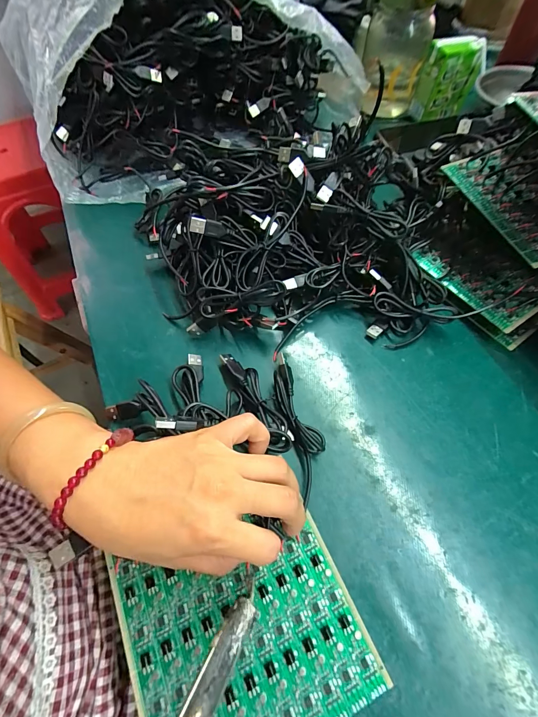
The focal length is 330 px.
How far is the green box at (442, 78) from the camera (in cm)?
48.6
